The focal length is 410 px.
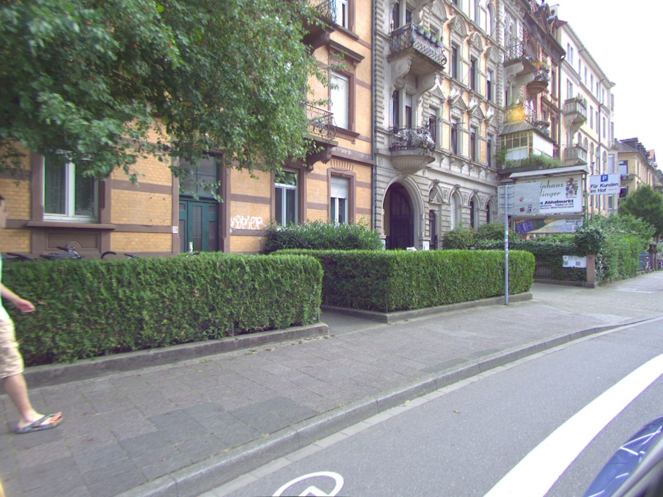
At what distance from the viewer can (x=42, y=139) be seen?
2.88 meters

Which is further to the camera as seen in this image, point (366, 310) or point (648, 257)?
point (648, 257)

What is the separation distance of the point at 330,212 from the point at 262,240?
3.09 meters

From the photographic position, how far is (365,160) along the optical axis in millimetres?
15677

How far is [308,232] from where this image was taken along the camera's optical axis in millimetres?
12305

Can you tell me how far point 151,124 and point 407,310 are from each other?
5.99 metres

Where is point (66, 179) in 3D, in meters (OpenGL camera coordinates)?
(-5.73, 1.44, -8.50)

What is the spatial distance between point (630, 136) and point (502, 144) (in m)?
54.7

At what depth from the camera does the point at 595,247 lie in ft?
53.4

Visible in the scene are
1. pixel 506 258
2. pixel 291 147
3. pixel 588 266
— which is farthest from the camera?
pixel 588 266

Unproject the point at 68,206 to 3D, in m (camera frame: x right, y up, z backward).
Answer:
(-5.70, 0.87, -8.55)

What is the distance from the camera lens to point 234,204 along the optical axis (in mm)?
11435

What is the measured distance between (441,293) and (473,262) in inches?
51.9

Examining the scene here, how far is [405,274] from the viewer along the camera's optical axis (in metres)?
7.91

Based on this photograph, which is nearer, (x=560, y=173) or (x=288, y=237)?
(x=288, y=237)

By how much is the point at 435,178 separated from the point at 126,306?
17.3 meters

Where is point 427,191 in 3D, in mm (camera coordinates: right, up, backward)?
(4333, 2470, -18926)

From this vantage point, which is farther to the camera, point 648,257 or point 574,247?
point 648,257

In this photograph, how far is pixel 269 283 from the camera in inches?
228

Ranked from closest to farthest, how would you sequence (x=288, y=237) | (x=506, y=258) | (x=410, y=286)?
(x=410, y=286), (x=506, y=258), (x=288, y=237)

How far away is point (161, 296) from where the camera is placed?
15.5ft

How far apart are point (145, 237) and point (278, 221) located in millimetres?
4410

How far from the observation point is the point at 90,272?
4.22 metres
